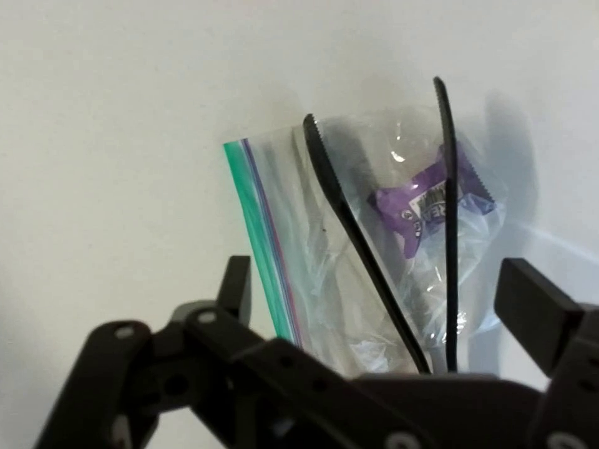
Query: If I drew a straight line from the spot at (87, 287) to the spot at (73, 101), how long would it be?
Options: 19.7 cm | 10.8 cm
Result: 10.8 cm
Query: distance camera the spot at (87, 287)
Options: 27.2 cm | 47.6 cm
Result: 27.2 cm
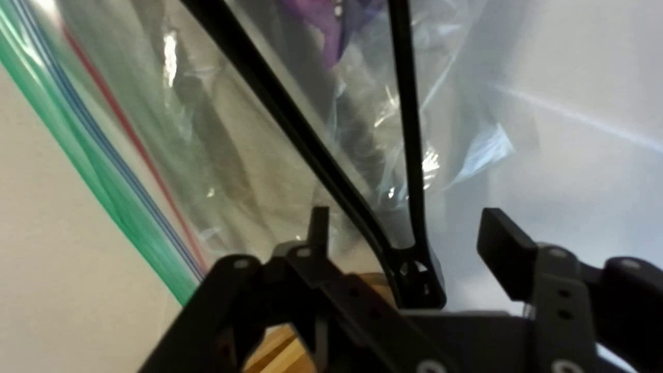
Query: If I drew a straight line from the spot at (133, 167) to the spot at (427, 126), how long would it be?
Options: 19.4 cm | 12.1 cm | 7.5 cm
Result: 12.1 cm
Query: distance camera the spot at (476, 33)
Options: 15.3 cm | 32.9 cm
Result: 15.3 cm
